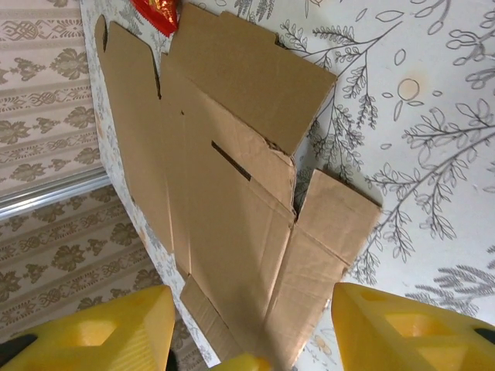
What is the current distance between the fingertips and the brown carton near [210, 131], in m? Estimated at 0.191 meters.
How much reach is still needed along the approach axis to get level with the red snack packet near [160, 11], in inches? Looks like 7.7 inches.
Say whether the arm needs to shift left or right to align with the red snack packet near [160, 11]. Left, no doubt.
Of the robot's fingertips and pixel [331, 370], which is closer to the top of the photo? The robot's fingertips are nearer the top of the photo than pixel [331, 370].
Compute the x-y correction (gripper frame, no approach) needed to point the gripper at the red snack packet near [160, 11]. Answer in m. It's 0.068 meters to the left and 0.095 meters up.
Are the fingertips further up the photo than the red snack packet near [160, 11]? No.
